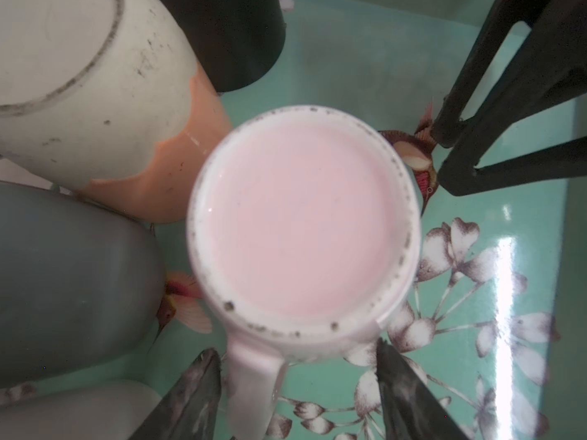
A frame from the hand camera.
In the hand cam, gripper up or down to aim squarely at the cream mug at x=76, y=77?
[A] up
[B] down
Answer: [A]
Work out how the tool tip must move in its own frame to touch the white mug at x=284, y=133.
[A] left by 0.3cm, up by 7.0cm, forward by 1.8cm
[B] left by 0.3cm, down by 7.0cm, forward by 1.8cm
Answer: [A]
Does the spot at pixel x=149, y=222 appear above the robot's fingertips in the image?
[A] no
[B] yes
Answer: [B]
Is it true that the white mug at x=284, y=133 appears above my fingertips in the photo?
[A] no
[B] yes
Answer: [B]
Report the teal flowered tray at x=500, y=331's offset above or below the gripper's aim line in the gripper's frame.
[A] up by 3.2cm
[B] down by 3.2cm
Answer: [B]
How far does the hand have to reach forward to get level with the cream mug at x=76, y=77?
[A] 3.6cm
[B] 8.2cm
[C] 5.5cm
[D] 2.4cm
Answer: [A]
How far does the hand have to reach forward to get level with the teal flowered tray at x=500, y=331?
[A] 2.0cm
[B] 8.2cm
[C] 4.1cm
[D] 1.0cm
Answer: [C]
